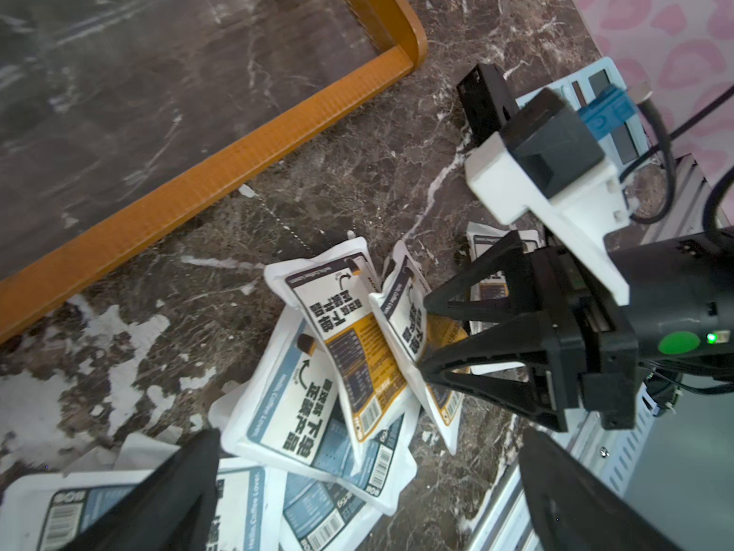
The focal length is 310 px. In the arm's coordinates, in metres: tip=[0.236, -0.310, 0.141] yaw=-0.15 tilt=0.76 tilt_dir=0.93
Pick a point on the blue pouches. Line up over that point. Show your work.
Blue pouches: pixel (287, 402)
Where the gripper would land: (309, 399)
Offset right in the image ≈ -0.012 m
Offset up in the image ≈ -0.001 m
Image right, in the arm's axes = (cos(yaw), sin(yaw)) = (cos(-0.15), sin(-0.15)) = (0.989, -0.149)
Image up, in the arm's axes = (-sin(yaw), cos(yaw)) = (0.149, 0.989)
Move = offset right · image right + offset up · image up = -0.012 · (0.989, -0.149) + (-0.001) · (0.149, 0.989) = (-0.012, 0.001) m
Target = tip + move = (0.236, -0.310) + (-0.012, 0.001) = (0.224, -0.309) m
Length of the move = √((-0.012)² + 0.001²) = 0.012 m
Lined up already (within 0.02 m)? 0.012 < 0.02, so yes
